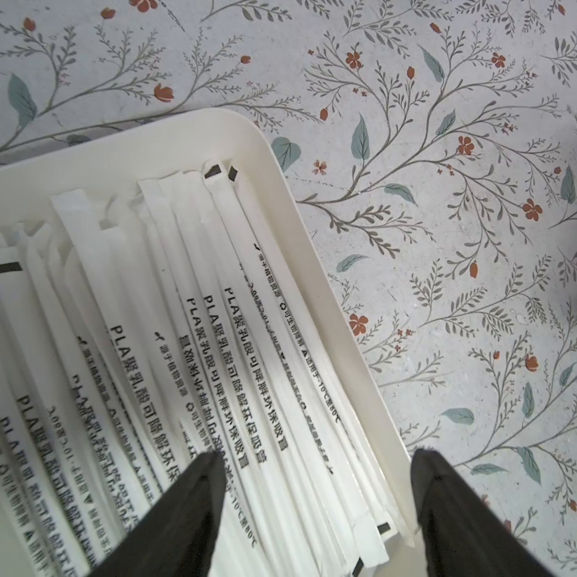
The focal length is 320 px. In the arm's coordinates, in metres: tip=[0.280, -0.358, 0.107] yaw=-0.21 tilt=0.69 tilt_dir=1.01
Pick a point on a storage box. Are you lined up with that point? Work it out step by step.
Storage box: pixel (287, 200)
Spot straight below the gripper: (286, 408)
Offset right in the image ≈ -0.006 m
Offset up in the image ≈ 0.104 m
Image right, in the arm's axes = (cos(yaw), sin(yaw)) = (cos(-0.21), sin(-0.21)) = (0.978, -0.208)
Image up, in the arm's axes = (-sin(yaw), cos(yaw)) = (0.208, 0.978)
Move = offset right × image right + offset up × image up = -0.006 × (0.978, -0.208) + 0.104 × (0.208, 0.978) = (0.016, 0.103) m
Goal = tip + move = (0.280, -0.358) + (0.016, 0.103) = (0.296, -0.255) m
Distance to move = √(0.016² + 0.103²) = 0.104 m
Lined up (within 0.02 m)? 0.104 ≥ 0.02, so no
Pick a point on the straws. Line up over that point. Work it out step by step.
Straws: pixel (187, 350)
Spot straight below the gripper: (286, 408)
Offset right in the image ≈ -0.055 m
Offset up in the image ≈ 0.030 m
Image right, in the arm's axes = (cos(yaw), sin(yaw)) = (cos(-0.21), sin(-0.21)) = (0.978, -0.208)
Image up, in the arm's axes = (-sin(yaw), cos(yaw)) = (0.208, 0.978)
Move = offset right × image right + offset up × image up = -0.055 × (0.978, -0.208) + 0.030 × (0.208, 0.978) = (-0.048, 0.041) m
Goal = tip + move = (0.280, -0.358) + (-0.048, 0.041) = (0.232, -0.317) m
Distance to move = √((-0.048)² + 0.041²) = 0.063 m
Lined up already (within 0.02 m)? 0.063 ≥ 0.02, so no
